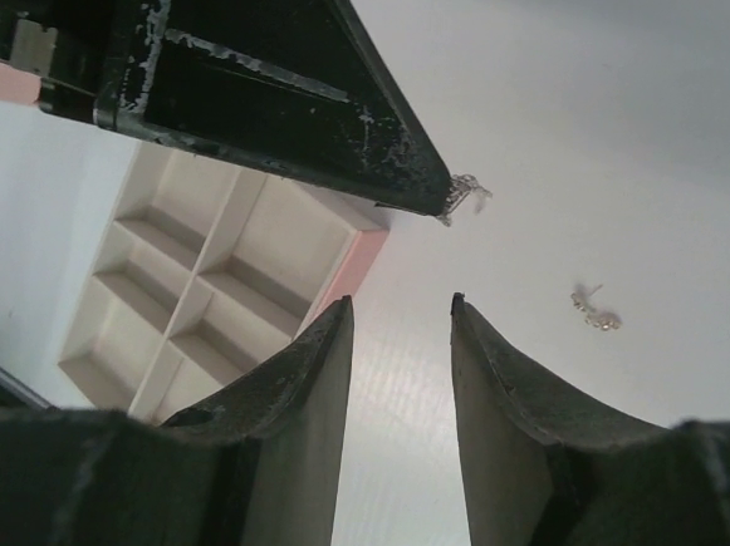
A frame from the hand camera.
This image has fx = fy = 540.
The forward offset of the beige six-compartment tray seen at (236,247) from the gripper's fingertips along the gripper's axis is 5.2 in.
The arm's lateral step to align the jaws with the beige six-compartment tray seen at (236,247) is 4.1 in left.
